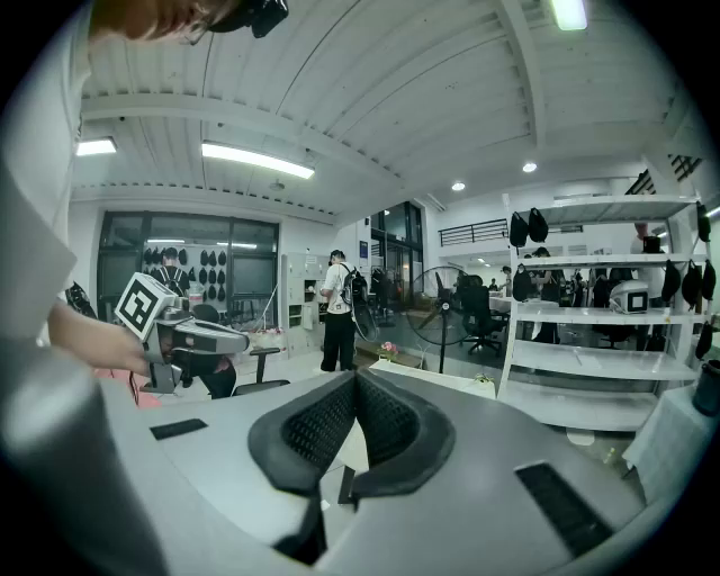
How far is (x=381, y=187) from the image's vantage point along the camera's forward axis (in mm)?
2504

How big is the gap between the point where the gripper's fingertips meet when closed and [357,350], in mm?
2731

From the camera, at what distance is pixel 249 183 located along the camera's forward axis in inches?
84.06

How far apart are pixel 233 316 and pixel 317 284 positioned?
1666 millimetres

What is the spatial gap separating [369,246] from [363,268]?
591mm

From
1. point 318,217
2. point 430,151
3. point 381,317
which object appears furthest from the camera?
point 381,317

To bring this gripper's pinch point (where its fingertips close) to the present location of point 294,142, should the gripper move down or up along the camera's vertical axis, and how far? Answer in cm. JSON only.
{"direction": "up", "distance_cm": 149.9}

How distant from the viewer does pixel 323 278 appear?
322.2 centimetres

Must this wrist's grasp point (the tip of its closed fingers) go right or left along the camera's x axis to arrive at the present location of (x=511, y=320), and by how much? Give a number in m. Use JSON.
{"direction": "right", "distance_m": 1.195}

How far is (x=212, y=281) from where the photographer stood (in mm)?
2412

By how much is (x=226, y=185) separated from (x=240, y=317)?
7.388 feet

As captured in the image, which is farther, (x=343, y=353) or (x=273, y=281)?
(x=273, y=281)

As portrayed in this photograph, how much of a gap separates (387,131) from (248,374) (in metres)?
3.525

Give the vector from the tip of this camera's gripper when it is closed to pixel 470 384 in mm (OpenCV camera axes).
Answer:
(576, 449, 594)

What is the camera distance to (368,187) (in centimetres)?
251.9

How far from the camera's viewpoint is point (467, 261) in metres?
5.599

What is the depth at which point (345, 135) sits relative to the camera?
59.83 inches

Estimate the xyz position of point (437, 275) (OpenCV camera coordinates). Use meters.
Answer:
(0.767, -0.098, 1.576)

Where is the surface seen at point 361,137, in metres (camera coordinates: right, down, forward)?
(0.037, -1.648, 1.558)

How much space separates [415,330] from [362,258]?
2.800 metres

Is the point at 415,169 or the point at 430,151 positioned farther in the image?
the point at 415,169

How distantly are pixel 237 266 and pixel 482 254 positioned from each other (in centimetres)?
691.2

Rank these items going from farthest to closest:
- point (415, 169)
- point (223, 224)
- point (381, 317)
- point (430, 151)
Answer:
point (381, 317)
point (223, 224)
point (415, 169)
point (430, 151)

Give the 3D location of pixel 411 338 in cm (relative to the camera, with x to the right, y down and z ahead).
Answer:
(94.2, 94.6, 289.9)

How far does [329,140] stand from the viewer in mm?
1544

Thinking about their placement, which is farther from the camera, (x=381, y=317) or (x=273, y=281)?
(x=381, y=317)

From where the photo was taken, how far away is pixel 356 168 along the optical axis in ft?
6.108
